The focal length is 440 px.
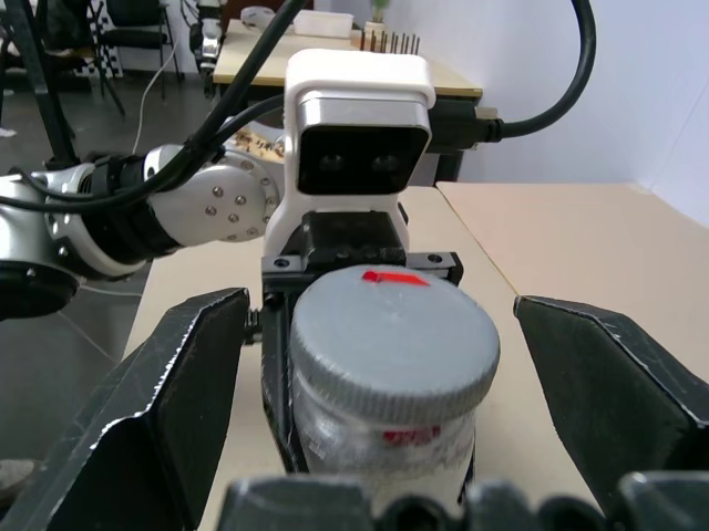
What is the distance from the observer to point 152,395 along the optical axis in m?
0.059

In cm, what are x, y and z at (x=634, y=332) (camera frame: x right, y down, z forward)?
(4.9, 1.2, 7.3)

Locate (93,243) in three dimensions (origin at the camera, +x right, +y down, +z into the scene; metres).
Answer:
(-0.140, -0.011, 0.239)

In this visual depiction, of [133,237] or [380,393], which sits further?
[133,237]

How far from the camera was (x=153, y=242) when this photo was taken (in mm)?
244

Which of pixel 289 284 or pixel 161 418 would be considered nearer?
pixel 161 418

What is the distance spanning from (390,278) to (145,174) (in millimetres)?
173

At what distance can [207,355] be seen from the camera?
0.075 metres

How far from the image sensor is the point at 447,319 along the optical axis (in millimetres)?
101

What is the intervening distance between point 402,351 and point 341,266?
2.51 inches

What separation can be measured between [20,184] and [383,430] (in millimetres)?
265

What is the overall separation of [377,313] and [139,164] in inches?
7.57

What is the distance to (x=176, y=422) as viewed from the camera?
62 millimetres

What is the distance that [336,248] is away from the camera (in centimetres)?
15.2

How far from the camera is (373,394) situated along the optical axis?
0.080 metres

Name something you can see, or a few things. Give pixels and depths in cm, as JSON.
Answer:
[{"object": "lid", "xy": [394, 339], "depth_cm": 9.1}]

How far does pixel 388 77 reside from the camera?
130mm
